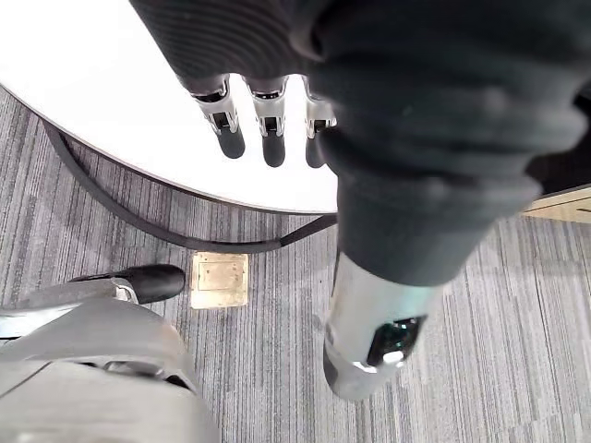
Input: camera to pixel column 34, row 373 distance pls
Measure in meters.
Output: roughly 0.168 m
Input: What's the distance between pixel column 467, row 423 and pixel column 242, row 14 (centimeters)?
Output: roughly 105.7 cm
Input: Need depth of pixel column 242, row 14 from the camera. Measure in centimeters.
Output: roughly 6.4 cm
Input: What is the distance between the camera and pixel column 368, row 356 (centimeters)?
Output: roughly 8.6 cm
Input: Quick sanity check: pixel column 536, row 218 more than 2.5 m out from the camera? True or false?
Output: false
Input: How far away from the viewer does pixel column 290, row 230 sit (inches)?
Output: roughly 27.9 in
